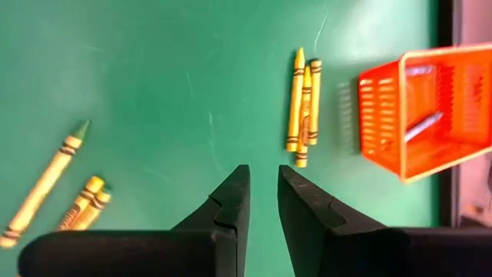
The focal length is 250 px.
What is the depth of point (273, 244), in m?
0.240
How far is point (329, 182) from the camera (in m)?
0.259
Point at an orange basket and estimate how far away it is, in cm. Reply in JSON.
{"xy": [431, 85], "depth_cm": 30.1}
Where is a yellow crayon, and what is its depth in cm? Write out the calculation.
Position in the image: (293, 135)
Edges: (291, 151), (300, 48)
Span in pixels = √((300 - 291)² + (151 - 48)²) = 103 px
Physical span ≈ 9.3 cm
Distance = focal length · physical span / span in pixels = 250 · 9.3 / 103 = 22.6 cm
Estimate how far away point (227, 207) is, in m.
0.069
